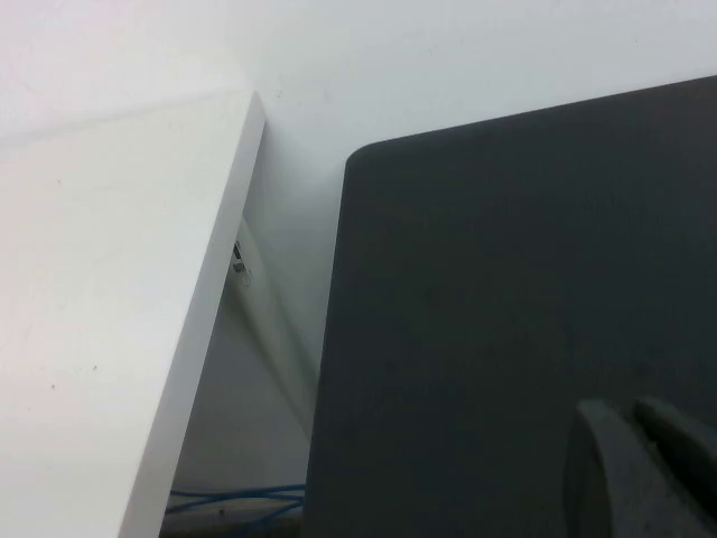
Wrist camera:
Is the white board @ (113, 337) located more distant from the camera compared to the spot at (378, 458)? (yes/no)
yes

